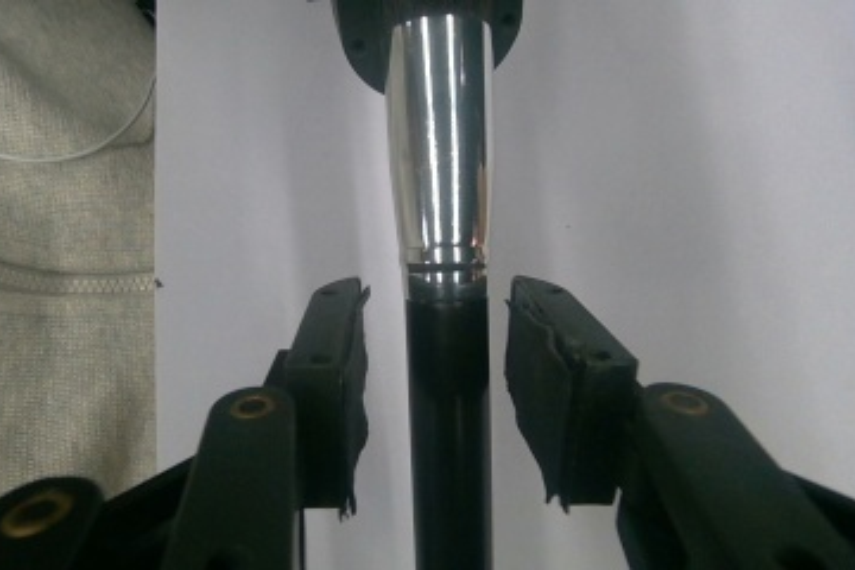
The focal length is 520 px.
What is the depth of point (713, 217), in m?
0.170
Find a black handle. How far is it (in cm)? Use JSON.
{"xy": [447, 402], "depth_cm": 7.9}
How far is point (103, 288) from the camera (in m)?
0.212
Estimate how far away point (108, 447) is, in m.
0.195
